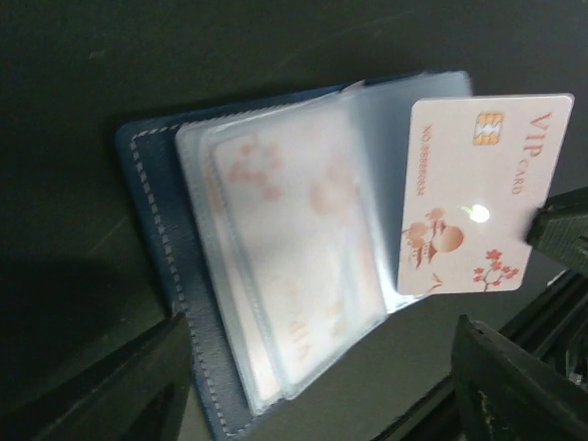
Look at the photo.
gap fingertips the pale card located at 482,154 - 87 mm
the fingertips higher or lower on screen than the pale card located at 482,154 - lower
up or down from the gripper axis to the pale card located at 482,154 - up
